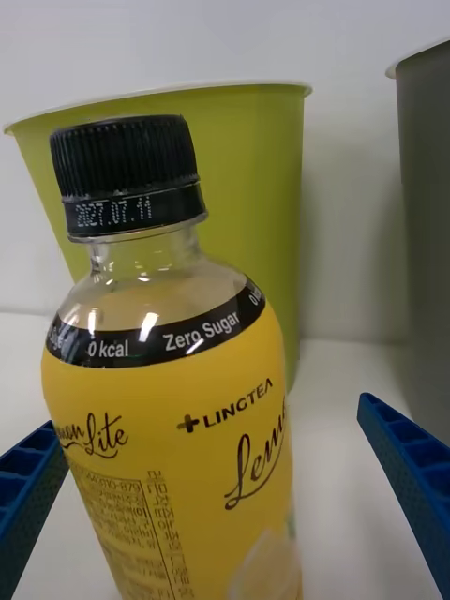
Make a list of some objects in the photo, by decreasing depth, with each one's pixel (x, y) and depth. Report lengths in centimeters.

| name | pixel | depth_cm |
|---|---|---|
| green bin | [247, 137] | 19.7 |
| gray bin | [423, 78] | 16.5 |
| yellow plastic bottle | [163, 367] | 7.0 |

